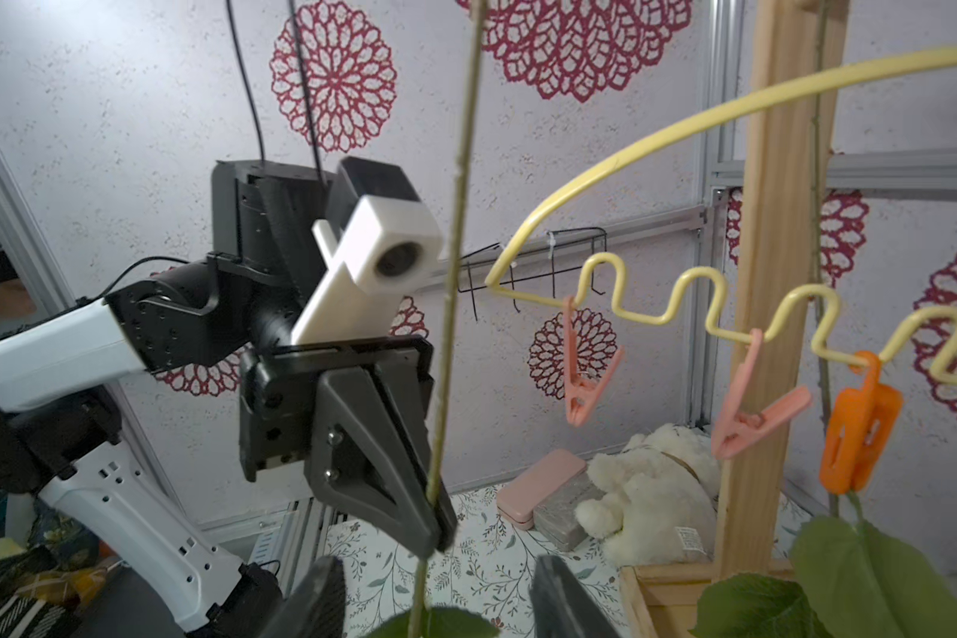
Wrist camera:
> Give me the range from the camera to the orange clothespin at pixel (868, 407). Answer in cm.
19.9
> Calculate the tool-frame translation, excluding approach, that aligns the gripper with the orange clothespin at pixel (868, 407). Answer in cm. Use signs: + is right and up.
21.2, -2.4
